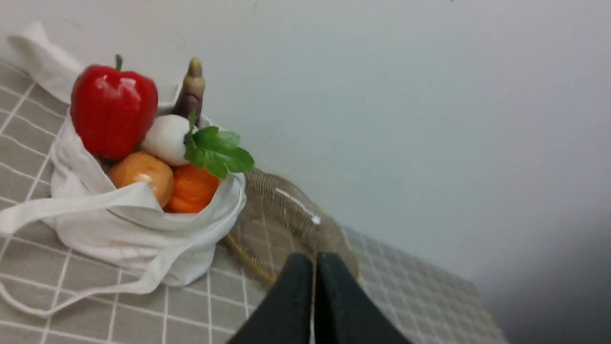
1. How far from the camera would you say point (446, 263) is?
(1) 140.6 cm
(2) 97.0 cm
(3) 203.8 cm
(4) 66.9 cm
(2) 97.0 cm
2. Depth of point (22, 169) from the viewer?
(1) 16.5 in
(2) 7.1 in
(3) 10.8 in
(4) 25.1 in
(1) 16.5 in
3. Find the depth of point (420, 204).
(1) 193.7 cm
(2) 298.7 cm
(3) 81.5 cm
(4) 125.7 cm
(3) 81.5 cm
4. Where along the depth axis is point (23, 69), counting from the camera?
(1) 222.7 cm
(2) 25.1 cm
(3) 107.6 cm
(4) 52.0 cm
(4) 52.0 cm
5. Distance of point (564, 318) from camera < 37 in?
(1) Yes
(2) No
(2) No
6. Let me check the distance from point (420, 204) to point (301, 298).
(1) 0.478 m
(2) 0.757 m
(2) 0.757 m
